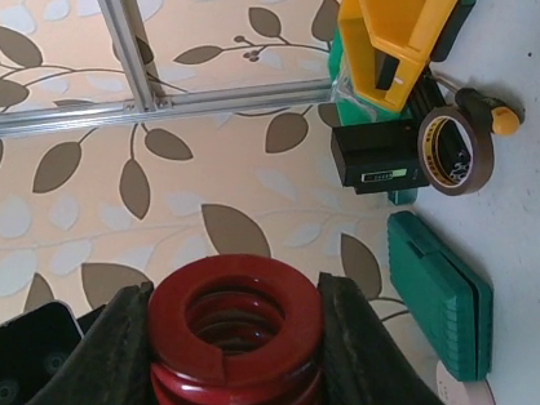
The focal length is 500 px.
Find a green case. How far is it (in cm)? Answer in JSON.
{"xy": [447, 298], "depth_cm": 55.4}
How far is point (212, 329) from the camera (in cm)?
10.0
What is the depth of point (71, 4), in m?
0.710
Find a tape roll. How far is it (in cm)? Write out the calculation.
Pixel: (464, 178)
Edges: (455, 107), (455, 195)
Apparent span = 195 - 107 = 88 px
True span ≈ 9.7 cm
Depth = focal length × true span / apparent span = 500 × 9.7 / 88 = 55.1 cm
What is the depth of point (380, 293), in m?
0.772
